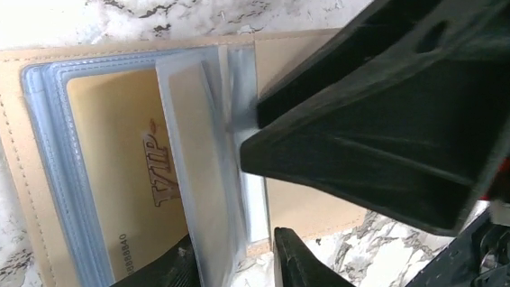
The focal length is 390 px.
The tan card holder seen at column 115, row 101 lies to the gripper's left.
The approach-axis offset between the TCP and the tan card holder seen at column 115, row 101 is 1.0 inches.
